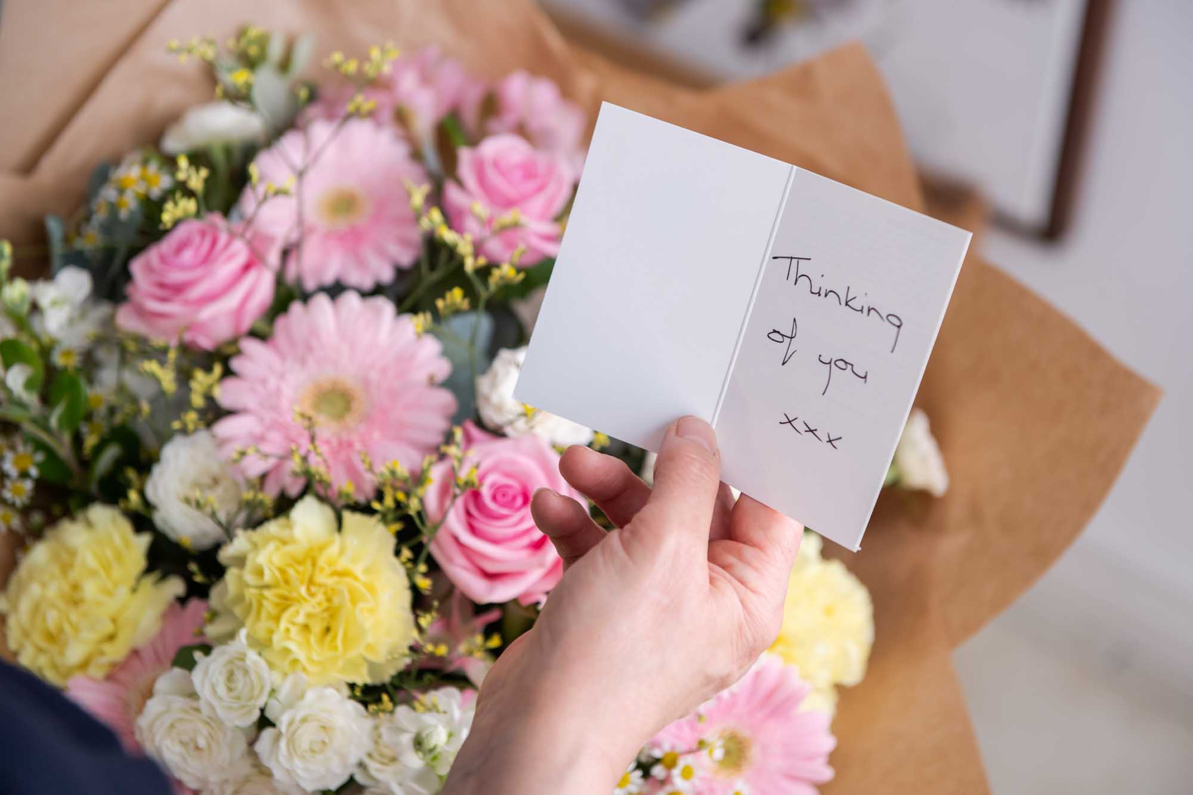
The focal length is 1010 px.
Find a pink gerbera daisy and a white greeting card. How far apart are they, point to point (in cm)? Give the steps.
Pink gerbera daisy: at (335, 394), depth ≈ 41.3 cm
White greeting card: at (743, 314), depth ≈ 33.9 cm
Gap across the image ≈ 15.8 cm
Depth gap = 41.3 − 33.9 = 7.4 cm
Total distance = √(gap across the image² + depth gap²) = √(15.8² + 7.4²) = 17.4 cm
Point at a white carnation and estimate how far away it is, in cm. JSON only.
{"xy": [188, 481], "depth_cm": 40.5}
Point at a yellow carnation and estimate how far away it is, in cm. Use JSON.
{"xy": [317, 594], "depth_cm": 36.8}
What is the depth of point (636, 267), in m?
0.345
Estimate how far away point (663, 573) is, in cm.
31.9
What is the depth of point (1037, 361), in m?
0.468
